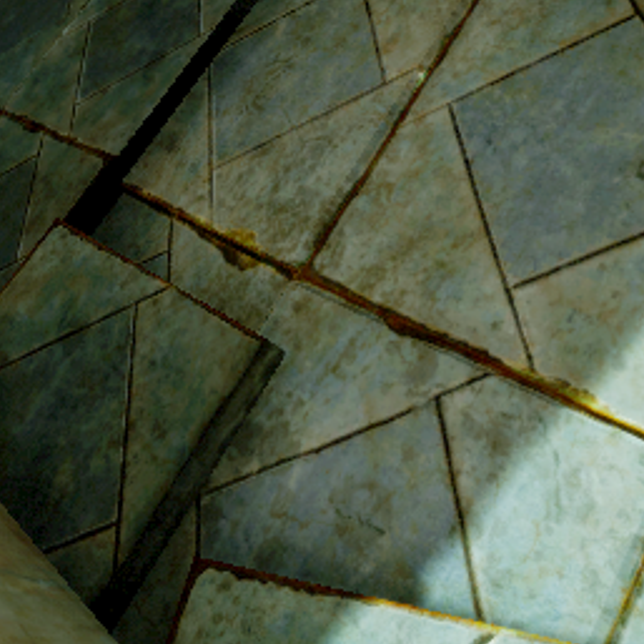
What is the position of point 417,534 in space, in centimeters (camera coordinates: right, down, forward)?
(16, 32, 136)

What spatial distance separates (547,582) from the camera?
1216 millimetres

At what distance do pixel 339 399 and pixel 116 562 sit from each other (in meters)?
0.48

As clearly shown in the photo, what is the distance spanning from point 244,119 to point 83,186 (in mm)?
482

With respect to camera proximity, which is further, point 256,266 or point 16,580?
point 256,266

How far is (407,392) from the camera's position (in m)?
1.48

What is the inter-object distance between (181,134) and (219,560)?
1.16m

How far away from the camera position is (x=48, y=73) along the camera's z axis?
106 inches

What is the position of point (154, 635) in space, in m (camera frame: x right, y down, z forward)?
(-0.28, 0.52, 1.58)

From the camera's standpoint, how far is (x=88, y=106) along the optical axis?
245 centimetres

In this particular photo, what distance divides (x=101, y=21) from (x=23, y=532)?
1682 millimetres

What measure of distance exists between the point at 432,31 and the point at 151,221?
34.8 inches

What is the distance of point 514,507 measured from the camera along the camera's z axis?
1284 mm

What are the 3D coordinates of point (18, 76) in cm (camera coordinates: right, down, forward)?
(-104, -87, 284)

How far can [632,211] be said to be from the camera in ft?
4.56

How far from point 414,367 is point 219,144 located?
94 centimetres

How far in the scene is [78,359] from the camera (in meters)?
1.92

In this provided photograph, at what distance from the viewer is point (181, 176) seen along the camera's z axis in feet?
7.00

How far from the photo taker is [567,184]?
4.90 feet
